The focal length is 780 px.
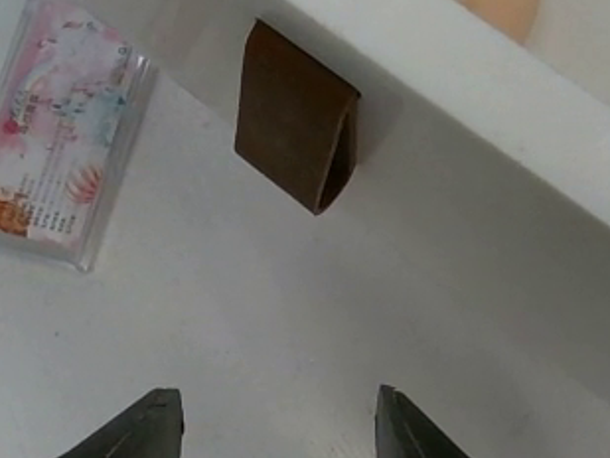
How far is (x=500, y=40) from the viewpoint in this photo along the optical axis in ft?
0.343

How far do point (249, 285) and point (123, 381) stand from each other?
65 mm

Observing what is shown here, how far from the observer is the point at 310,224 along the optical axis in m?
0.331

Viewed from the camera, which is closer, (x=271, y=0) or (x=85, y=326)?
(x=271, y=0)

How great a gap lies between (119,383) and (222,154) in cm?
10.7

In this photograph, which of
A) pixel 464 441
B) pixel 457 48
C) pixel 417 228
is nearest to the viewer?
pixel 457 48

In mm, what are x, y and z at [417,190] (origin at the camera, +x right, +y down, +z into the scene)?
(19, -6, 131)

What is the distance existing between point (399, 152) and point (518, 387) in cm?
20.9

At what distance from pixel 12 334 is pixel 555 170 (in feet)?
0.892

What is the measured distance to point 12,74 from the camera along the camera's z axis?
13.51 inches

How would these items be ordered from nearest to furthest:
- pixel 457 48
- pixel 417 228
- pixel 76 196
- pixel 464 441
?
pixel 457 48 < pixel 417 228 < pixel 464 441 < pixel 76 196

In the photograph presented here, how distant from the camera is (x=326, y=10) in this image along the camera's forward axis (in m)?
0.107

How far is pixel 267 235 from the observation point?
33.0 cm

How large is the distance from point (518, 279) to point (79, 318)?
0.754ft

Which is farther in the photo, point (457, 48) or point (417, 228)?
point (417, 228)

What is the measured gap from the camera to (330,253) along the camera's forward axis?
0.326 meters

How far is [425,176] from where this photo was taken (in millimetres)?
124

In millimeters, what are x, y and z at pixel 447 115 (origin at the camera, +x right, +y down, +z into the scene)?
(19, -15, 103)

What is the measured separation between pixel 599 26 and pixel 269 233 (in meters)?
0.180

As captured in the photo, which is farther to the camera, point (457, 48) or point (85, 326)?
point (85, 326)

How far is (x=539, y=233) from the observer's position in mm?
112

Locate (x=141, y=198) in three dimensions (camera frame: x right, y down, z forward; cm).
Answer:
(-7.0, -1.3, 33.7)

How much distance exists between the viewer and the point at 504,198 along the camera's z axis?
0.366 feet
